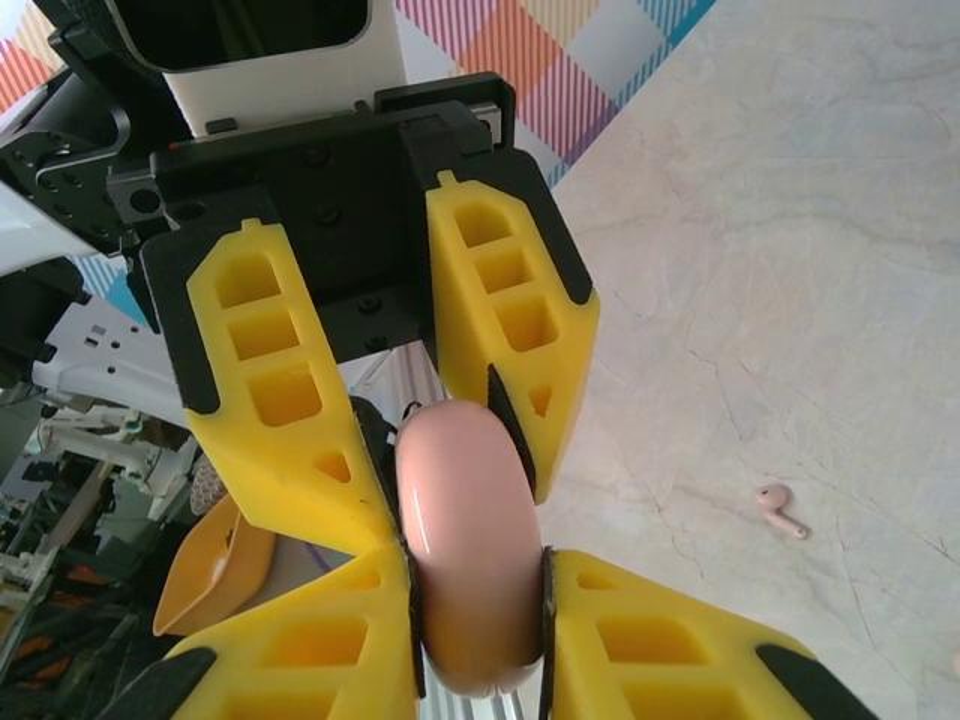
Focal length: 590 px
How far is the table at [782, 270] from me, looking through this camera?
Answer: around 385 mm
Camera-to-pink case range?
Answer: around 80 mm
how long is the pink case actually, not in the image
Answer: around 43 mm
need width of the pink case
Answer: around 18 mm
